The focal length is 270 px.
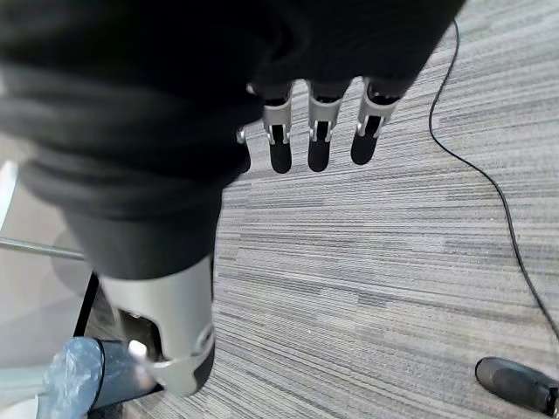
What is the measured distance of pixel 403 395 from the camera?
0.544 meters

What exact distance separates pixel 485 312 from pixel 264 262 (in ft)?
1.719

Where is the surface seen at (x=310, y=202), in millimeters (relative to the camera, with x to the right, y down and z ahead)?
(127, -57, 788)

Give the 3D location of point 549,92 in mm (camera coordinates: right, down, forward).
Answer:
(547, -253, 522)

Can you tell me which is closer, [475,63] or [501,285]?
[501,285]

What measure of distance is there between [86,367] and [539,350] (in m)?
1.035

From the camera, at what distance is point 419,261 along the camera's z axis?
1.926 feet

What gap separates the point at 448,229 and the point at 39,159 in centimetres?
67.0

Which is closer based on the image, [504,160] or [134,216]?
[134,216]

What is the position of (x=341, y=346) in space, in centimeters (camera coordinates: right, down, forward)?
(17.4, 28.6, 63.5)

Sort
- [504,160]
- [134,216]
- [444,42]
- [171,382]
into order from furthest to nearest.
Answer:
1. [444,42]
2. [504,160]
3. [171,382]
4. [134,216]

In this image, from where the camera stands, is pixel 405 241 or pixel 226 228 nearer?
pixel 405 241

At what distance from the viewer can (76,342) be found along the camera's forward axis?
0.830m

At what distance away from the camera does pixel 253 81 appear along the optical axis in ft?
0.207

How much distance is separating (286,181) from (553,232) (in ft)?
1.980

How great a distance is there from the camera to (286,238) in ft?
2.643

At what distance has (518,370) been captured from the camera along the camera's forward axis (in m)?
0.457

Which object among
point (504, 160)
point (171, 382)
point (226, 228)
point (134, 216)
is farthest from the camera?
point (226, 228)

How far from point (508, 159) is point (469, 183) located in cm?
7.8

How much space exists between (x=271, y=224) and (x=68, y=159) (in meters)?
0.804

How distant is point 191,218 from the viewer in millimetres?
66

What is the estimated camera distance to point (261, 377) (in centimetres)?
73.6

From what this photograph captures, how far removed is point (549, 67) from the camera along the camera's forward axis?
1.737 feet
